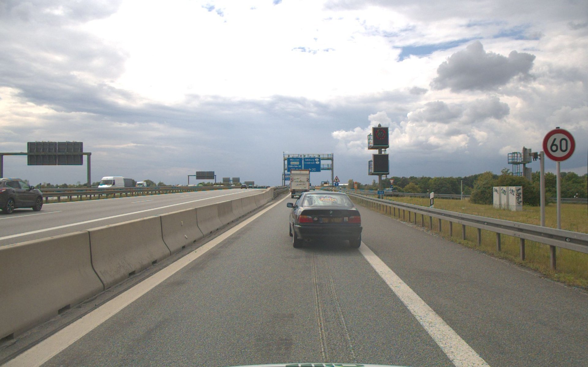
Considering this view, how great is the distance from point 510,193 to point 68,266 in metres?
37.2

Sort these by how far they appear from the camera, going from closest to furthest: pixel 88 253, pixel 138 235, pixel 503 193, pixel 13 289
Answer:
pixel 13 289 < pixel 88 253 < pixel 138 235 < pixel 503 193

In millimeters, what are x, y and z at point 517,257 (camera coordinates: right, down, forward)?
(4669, 1580, 10566)

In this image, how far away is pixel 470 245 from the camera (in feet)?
42.5

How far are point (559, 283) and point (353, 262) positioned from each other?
363 cm

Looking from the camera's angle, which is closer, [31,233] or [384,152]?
[31,233]

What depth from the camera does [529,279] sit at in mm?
8146

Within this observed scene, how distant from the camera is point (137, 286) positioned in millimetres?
7327

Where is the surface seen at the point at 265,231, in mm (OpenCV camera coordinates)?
(-1092, 1607, 16454)

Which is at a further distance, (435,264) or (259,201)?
(259,201)

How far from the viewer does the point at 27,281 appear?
532cm

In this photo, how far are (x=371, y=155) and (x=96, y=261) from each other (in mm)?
37622

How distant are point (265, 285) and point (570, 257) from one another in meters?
6.81

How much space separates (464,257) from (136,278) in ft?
22.2

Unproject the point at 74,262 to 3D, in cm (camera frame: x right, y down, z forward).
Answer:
(-291, 101, 642)

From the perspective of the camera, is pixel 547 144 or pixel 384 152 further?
pixel 384 152

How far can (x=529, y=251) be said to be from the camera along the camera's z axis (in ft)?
37.0

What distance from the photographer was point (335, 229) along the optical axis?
10.9 metres

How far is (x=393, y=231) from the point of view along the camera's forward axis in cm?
1658

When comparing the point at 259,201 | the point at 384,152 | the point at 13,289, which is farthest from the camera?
the point at 384,152

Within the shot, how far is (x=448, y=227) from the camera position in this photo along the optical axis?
59.2 feet

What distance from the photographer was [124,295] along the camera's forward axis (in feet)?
21.7

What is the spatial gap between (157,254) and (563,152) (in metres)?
9.31
